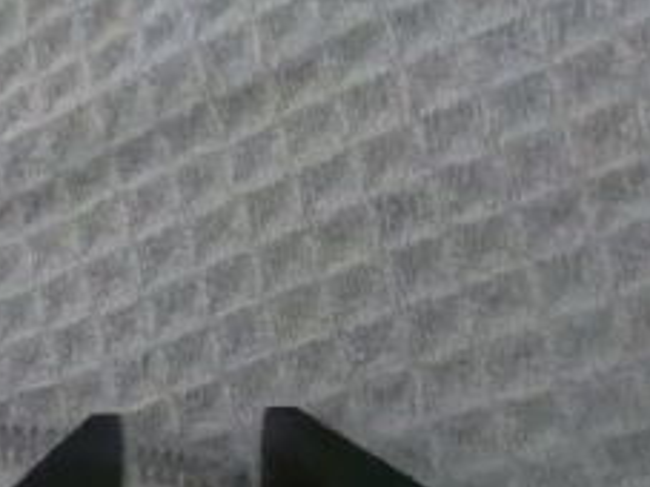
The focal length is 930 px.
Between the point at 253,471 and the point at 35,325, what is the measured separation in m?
0.04

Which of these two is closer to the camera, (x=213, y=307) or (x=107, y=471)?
(x=107, y=471)

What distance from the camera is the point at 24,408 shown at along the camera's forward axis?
123mm

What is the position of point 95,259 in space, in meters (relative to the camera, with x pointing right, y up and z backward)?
(-0.031, -0.002, -0.124)

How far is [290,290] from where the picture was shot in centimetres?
12.0

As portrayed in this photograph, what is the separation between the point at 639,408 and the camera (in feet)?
0.37

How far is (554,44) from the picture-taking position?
117 millimetres

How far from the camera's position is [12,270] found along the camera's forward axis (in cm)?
12.6

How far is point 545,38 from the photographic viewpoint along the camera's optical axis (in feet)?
0.39

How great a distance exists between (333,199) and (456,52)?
2.2 centimetres

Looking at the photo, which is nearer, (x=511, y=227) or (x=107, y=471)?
(x=107, y=471)

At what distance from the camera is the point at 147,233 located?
0.12 meters

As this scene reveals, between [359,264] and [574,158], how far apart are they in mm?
27

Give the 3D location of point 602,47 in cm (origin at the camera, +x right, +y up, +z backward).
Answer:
(3.0, 2.2, -11.6)

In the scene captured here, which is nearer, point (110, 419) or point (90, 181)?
point (110, 419)

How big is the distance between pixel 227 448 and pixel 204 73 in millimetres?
49

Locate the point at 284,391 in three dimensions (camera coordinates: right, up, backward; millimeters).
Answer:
(-5, -19, -119)

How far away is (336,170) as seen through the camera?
0.396ft

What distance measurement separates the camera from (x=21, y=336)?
12.5 cm

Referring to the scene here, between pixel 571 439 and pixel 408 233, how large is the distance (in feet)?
0.10

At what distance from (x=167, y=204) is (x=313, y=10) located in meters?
0.03
